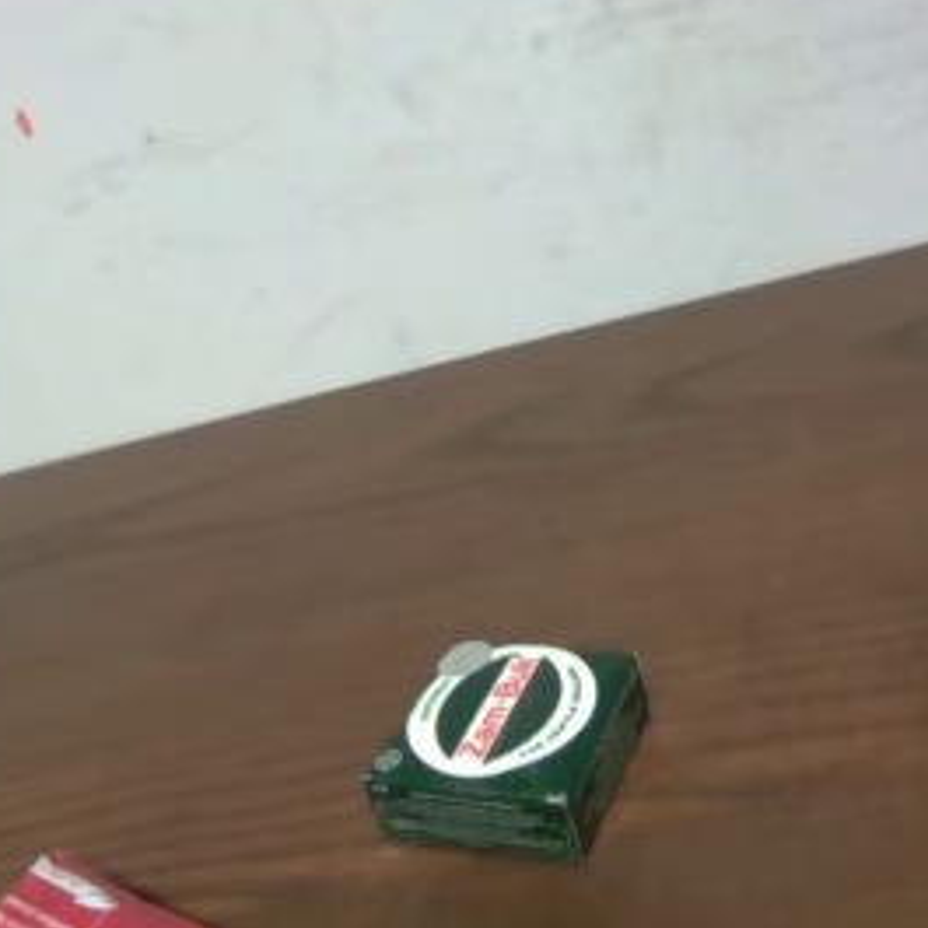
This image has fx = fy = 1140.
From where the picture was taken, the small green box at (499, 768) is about 31.1 centimetres away.
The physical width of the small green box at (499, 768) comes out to 6.6 centimetres.
